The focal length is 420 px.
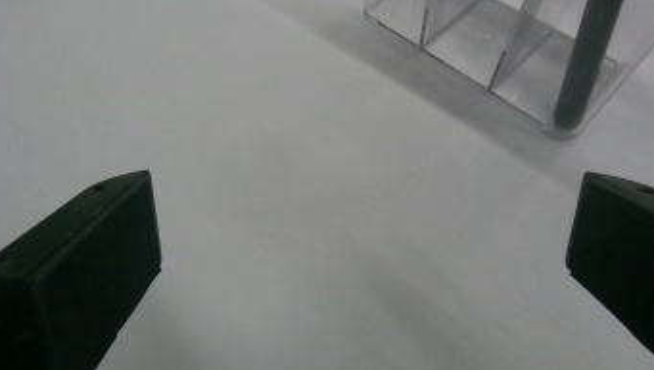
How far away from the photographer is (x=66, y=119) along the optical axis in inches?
8.42

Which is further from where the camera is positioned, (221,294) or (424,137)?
(424,137)

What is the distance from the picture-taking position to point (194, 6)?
0.245 m

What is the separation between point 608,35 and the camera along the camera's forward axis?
137 mm

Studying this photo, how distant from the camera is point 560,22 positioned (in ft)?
0.479

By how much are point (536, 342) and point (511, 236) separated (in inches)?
1.56

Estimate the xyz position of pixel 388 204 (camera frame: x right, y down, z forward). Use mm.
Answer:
(26, 8, 180)

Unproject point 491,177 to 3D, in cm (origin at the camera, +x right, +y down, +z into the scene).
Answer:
(7.2, -0.3, 18.2)

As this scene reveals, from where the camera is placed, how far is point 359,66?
0.215m

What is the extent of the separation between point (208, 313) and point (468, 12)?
0.190m

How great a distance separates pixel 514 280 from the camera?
0.532 feet

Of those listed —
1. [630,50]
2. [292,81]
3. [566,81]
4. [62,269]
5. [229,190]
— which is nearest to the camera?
[62,269]

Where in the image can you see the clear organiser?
(493, 23)

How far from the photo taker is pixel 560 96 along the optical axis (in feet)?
0.561

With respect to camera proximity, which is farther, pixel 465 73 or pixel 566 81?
pixel 465 73

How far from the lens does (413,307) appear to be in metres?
0.160

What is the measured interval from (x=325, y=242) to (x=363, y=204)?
0.077 ft

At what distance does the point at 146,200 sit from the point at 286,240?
0.310ft
